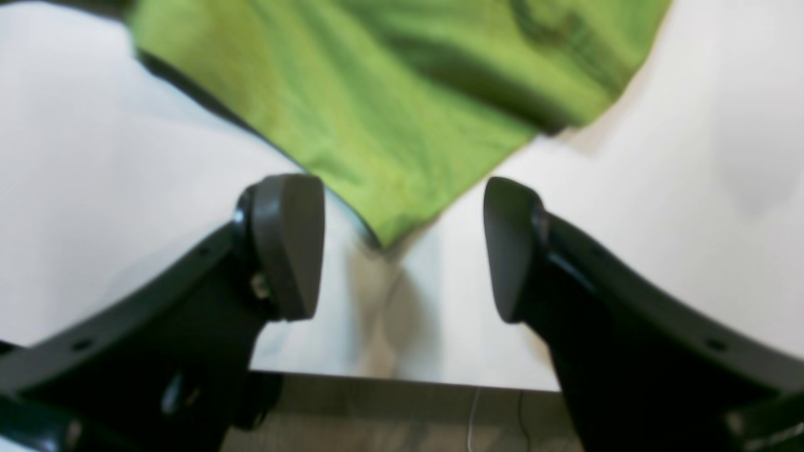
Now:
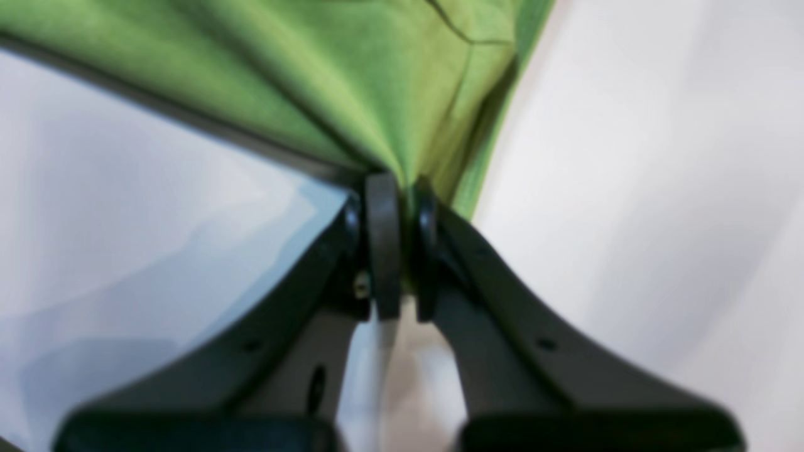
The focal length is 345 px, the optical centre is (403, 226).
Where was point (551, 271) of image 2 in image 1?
[674, 127]
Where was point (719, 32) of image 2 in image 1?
out of view
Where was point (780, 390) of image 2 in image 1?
out of view
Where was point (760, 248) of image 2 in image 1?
out of view
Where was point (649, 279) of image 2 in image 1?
[761, 118]
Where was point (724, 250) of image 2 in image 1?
out of view
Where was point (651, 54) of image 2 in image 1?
out of view
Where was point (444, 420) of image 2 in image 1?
hidden
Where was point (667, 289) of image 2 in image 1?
[778, 125]
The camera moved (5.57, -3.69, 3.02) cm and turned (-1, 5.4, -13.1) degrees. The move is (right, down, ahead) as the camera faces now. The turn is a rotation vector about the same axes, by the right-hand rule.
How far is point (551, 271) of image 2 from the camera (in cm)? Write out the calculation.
Same point in image 1: (674, 127)
Lens distortion: small
With the camera's turn undone = (674, 127) rotated by (1, -5.4, 13.1) degrees = (641, 184)
Parallax in x = 641 − 551 = 90 px
Pixels from centre = 641 − 403 = 238 px
Depth = (focal length × move right − pixels from centre × move ahead) ÷ parallax = (345 × 5.57 − 238 × 3.02) ÷ 90 = (1921.65 − 718.76) ÷ 90 = 1202.89 ÷ 90 = 13.4 cm
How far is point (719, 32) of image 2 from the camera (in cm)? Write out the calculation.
Same point in image 1: out of view, so can't triangulate
Estimated depth ≈ 13.2 cm
